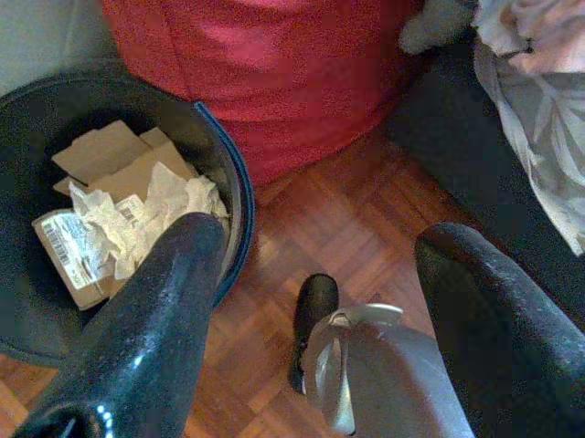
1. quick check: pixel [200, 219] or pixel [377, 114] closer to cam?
Of pixel [200, 219] and pixel [377, 114], the shallower in depth is pixel [200, 219].
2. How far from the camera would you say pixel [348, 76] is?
In this image, the depth of pixel [348, 76] is roughly 47.7 centimeters.
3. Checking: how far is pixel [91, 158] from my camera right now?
Seen from the camera, pixel [91, 158] lies at a depth of 46.3 centimeters.
